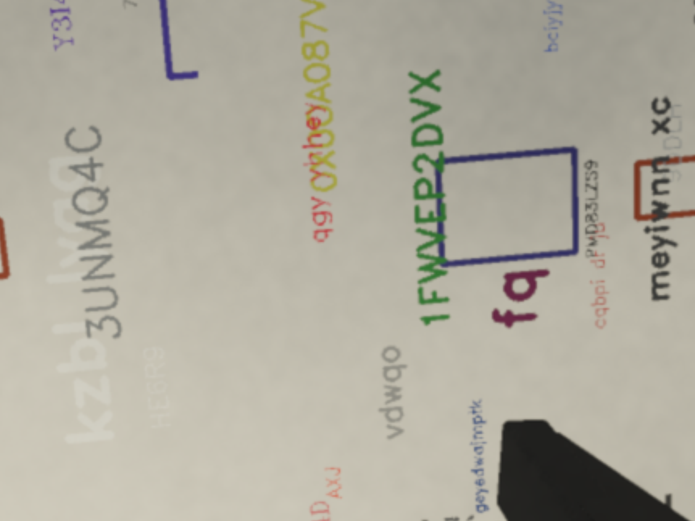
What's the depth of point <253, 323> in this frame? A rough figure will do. ~18 cm
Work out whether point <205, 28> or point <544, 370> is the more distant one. Point <544, 370>
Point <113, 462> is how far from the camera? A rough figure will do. ~18 cm
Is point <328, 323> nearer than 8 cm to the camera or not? No
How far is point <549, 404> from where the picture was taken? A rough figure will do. ~19 cm
